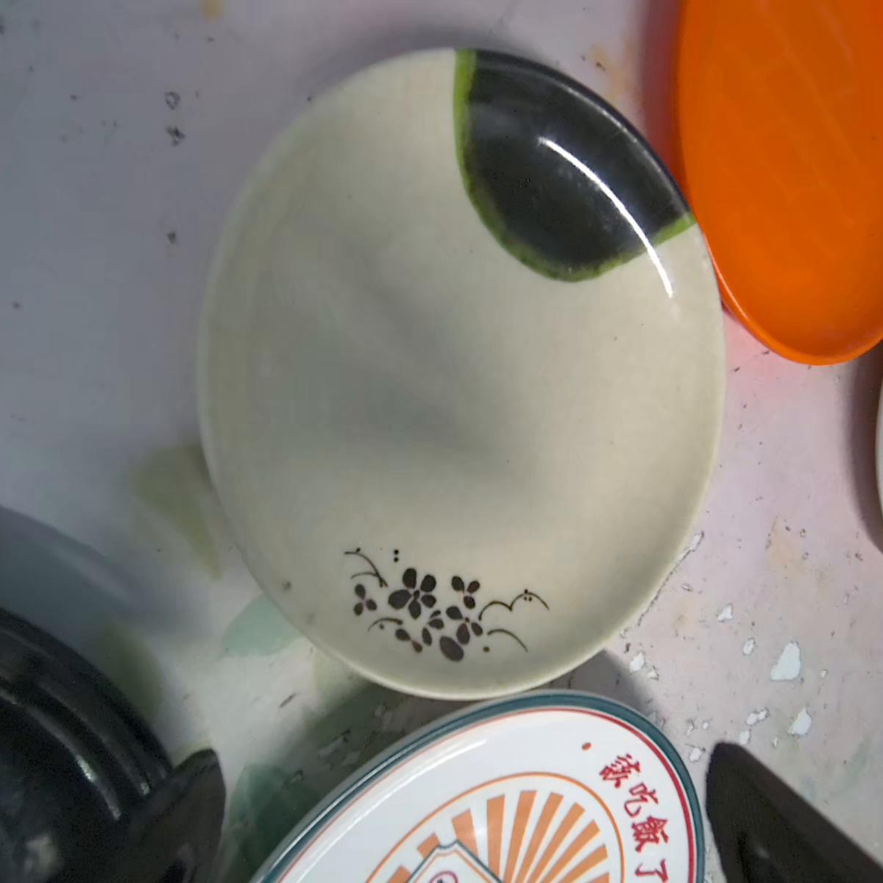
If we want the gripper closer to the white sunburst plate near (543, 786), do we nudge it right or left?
right
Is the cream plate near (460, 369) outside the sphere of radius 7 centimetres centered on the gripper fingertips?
yes
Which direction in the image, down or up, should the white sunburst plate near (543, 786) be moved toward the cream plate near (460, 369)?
up
